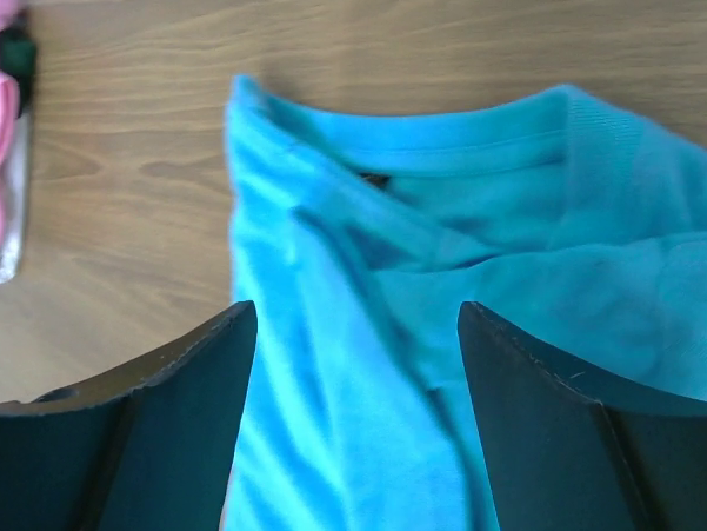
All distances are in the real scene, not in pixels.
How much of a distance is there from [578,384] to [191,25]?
1.006 feet

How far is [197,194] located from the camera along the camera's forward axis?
0.29m

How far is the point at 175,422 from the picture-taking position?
0.287 feet

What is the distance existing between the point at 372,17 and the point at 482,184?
0.335 ft

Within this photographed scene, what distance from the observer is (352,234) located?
0.650 feet

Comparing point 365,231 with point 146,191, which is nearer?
point 365,231

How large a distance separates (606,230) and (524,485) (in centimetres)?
9.5

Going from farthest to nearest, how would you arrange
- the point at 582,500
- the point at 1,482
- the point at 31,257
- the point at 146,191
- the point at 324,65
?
the point at 31,257 > the point at 146,191 > the point at 324,65 > the point at 582,500 > the point at 1,482

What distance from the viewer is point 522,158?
165 millimetres

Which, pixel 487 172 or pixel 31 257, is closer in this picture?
pixel 487 172

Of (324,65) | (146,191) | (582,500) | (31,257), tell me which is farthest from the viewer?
(31,257)

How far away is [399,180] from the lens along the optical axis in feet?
0.63

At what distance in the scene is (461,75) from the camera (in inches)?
7.42

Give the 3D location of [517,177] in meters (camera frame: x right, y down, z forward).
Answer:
(0.062, -0.033, 0.169)

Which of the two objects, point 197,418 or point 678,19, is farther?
point 678,19

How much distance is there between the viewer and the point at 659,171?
141mm

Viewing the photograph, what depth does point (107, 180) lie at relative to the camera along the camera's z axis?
35.2 centimetres

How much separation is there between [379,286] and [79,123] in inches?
12.78

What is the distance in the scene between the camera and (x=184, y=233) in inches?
11.75

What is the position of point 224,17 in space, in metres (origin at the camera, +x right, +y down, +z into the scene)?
(-0.078, -0.149, 0.268)

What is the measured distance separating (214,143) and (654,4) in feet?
0.75

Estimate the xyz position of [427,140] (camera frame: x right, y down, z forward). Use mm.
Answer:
(30, -50, 181)
